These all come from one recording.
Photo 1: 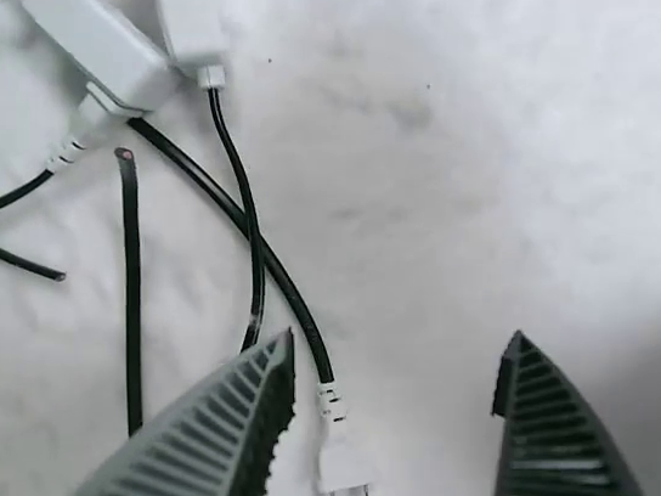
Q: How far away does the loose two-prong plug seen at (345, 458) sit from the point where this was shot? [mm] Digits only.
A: 210
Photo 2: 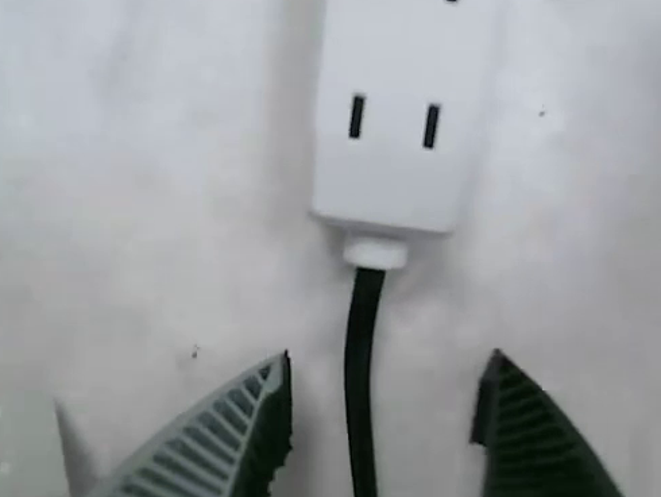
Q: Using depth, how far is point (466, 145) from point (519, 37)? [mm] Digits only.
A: 29
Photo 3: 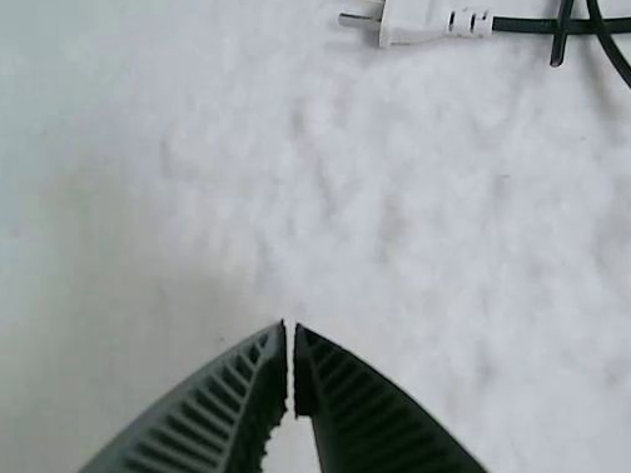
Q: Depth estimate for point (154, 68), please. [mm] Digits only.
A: 219
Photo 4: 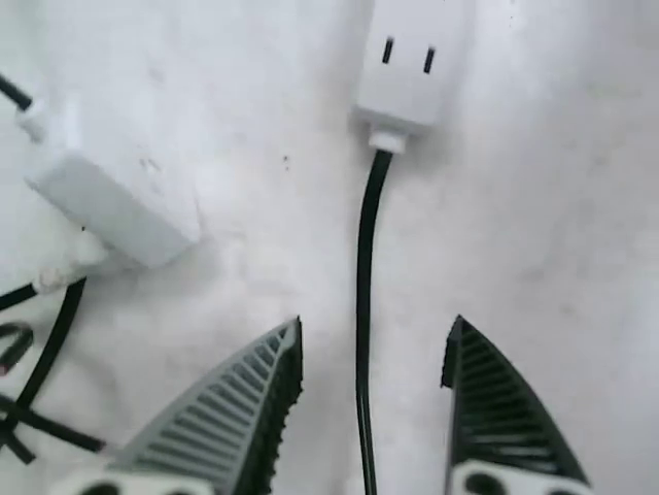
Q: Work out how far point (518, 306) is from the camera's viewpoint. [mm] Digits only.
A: 157
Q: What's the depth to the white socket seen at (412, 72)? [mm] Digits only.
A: 138
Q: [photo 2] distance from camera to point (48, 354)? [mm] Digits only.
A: 133
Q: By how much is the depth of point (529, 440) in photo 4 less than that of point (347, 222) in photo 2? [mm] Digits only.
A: 22
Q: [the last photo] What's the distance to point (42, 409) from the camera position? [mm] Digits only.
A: 184
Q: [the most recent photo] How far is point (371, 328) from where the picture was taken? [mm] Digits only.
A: 164
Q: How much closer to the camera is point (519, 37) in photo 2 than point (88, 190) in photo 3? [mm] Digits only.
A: 96
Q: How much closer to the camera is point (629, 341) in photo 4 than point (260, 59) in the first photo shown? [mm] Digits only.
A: 57
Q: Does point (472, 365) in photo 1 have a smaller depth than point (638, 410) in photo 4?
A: No.
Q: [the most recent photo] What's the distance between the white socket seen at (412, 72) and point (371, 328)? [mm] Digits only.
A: 85
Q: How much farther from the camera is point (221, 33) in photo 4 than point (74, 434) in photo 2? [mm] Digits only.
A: 22
